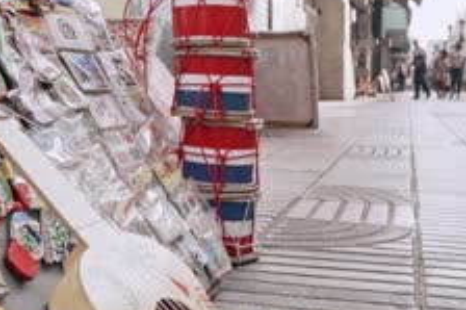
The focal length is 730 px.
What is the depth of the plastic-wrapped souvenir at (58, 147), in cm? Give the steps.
Edges: (35, 128), (74, 167)
Real size: about 13.4 cm
Apparent size = sqrt((74 - 35)^2 + (167 - 128)^2) = 55 px
Depth = focal length * real size / apparent size = 730 * 13.4 / 55 = 177.9 cm
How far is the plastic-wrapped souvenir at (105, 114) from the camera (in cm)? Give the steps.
Edges: (96, 94), (114, 128)
Real size: about 11.4 cm
Apparent size = sqrt((114 - 96)^2 + (128 - 94)^2) = 38 px
Depth = focal length * real size / apparent size = 730 * 11.4 / 38 = 219.0 cm
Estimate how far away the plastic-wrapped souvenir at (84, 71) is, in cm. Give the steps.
Edges: (59, 53), (109, 89)
Real size: about 18.1 cm
Apparent size = sqrt((109 - 59)^2 + (89 - 53)^2) = 62 px
Depth = focal length * real size / apparent size = 730 * 18.1 / 62 = 213.1 cm
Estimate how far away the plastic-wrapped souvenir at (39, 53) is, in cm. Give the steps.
Edges: (16, 25), (57, 78)
Real size: about 17.4 cm
Apparent size = sqrt((57 - 16)^2 + (78 - 25)^2) = 67 px
Depth = focal length * real size / apparent size = 730 * 17.4 / 67 = 189.6 cm
